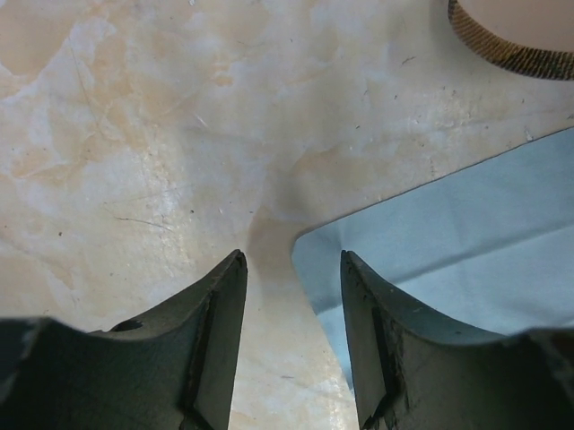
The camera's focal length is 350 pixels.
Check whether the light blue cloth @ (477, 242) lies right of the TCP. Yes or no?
yes
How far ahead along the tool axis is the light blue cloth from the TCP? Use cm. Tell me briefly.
Looks like 0.9cm.
